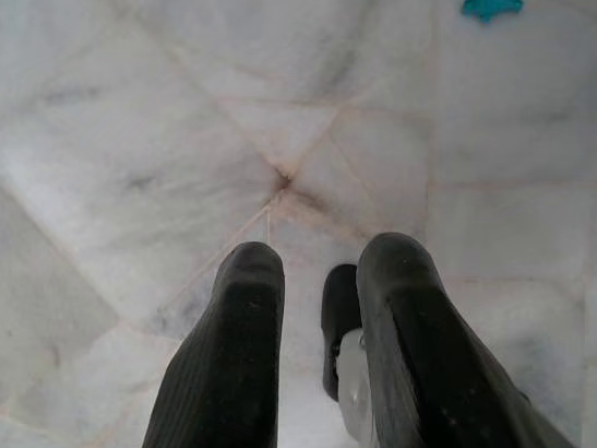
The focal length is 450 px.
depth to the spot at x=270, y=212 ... 65.4 centimetres
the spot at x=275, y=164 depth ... 66.0 centimetres
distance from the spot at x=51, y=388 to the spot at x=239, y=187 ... 40.3 centimetres
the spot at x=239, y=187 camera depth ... 65.5 centimetres
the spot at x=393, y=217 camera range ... 66.0 centimetres
